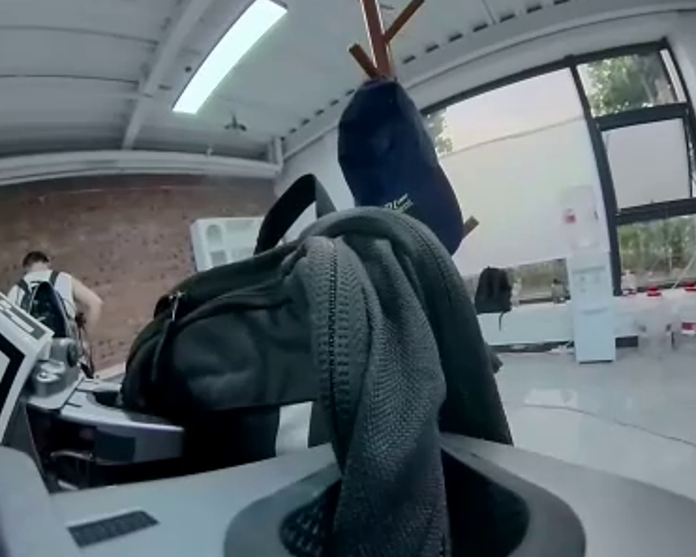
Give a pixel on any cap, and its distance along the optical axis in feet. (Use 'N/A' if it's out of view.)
(396, 160), 1.2ft

